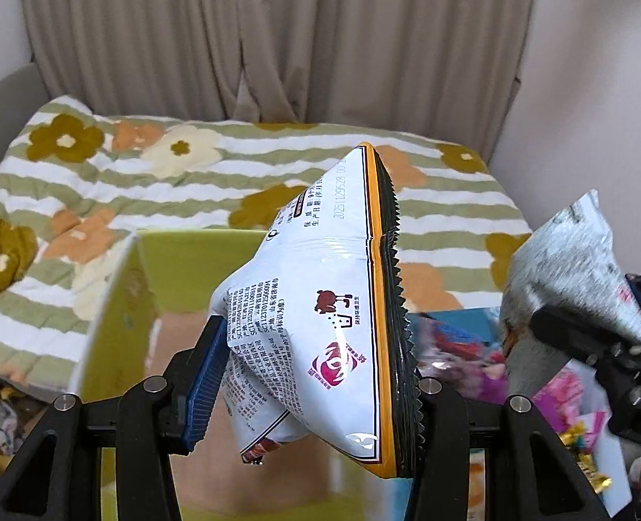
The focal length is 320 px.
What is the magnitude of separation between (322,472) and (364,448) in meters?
0.268

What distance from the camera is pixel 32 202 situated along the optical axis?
1.994ft

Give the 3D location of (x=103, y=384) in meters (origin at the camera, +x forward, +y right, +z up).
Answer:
(0.228, -0.197, -0.120)

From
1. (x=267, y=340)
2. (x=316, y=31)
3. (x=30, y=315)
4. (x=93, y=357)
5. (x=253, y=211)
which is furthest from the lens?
(x=316, y=31)

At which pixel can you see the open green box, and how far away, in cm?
[191, 259], 34.0 cm

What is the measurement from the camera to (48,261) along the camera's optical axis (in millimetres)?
569

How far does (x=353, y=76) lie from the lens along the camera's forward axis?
1.096 meters

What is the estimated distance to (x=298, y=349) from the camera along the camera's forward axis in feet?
0.290

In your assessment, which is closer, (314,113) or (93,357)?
(93,357)

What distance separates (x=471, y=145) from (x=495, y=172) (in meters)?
0.167

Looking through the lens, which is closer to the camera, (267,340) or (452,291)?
(267,340)

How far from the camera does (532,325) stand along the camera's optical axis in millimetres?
144

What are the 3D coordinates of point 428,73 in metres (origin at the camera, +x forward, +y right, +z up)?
(1.099, 0.465, 0.761)

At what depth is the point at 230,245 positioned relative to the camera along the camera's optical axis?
0.338m

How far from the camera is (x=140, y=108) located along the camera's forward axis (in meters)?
1.131

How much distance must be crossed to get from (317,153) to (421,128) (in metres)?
0.616

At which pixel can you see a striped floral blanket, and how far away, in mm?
(191,177), 869 mm

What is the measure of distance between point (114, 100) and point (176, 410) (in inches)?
59.57

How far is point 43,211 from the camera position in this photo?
60.9 cm
